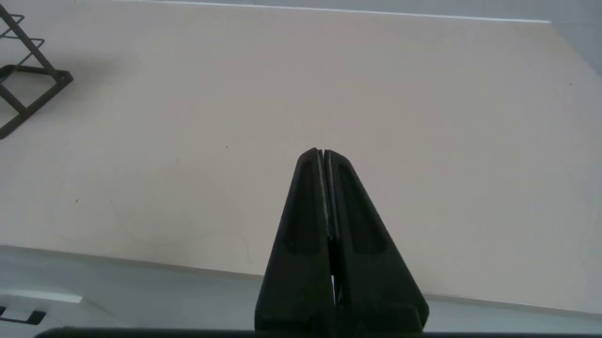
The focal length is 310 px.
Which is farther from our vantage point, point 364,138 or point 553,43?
point 553,43

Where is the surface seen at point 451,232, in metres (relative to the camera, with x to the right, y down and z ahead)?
(0.154, 0.066, 0.310)

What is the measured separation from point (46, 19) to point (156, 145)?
48.8cm

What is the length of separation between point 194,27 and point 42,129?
0.325 m

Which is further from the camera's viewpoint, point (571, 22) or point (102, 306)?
point (571, 22)

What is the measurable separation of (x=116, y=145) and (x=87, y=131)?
0.054 m

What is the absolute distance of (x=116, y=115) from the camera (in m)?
0.432

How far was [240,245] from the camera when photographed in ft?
1.002

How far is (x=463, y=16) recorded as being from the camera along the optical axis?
1.975ft

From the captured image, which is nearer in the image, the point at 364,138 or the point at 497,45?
the point at 364,138

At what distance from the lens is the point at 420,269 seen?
285mm

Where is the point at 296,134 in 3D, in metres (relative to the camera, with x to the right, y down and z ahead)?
(-0.003, -0.044, 0.404)

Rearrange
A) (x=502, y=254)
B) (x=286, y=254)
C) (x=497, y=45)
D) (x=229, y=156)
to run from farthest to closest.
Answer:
1. (x=497, y=45)
2. (x=229, y=156)
3. (x=502, y=254)
4. (x=286, y=254)

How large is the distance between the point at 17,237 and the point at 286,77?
1.267ft

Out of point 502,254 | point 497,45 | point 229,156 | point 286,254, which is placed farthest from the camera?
point 497,45

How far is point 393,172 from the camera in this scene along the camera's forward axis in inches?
14.19

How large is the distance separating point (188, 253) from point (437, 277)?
23.7cm

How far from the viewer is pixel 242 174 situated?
363mm

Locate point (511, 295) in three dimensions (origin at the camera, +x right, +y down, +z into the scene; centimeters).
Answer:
(18.8, 11.3, 26.9)

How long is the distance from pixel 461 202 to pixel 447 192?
0.056 feet

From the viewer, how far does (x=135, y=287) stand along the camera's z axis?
12.55 inches

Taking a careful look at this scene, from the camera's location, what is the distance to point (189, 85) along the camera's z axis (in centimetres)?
47.8

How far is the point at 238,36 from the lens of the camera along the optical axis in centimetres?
57.9
